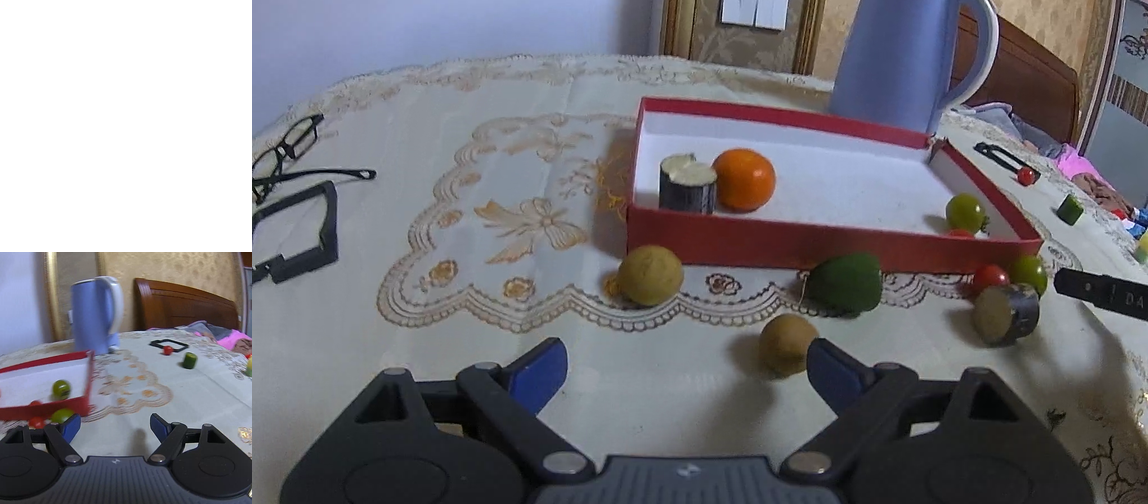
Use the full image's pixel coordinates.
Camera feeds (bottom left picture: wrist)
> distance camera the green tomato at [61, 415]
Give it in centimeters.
Depth: 16.1 centimeters.
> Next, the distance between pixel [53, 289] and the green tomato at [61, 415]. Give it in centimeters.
That's roughly 87.4 centimeters.
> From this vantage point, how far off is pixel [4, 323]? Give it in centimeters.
69.6 centimeters from the camera.
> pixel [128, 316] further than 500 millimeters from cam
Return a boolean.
true
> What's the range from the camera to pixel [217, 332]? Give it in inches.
It's about 45.9 inches away.
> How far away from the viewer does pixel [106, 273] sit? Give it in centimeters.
Around 79.6 centimeters.
